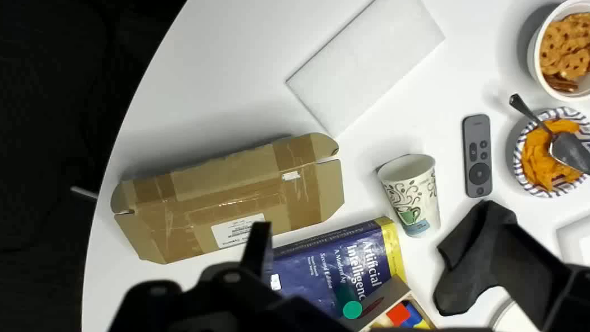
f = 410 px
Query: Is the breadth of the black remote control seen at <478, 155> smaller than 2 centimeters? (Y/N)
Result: N
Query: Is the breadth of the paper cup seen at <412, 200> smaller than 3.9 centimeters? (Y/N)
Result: N
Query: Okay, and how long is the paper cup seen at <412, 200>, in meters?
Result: 0.128 meters
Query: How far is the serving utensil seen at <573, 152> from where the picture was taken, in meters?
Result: 0.679 meters
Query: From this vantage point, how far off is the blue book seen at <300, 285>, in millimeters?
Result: 660 millimeters
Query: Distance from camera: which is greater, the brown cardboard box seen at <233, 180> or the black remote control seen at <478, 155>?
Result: The black remote control
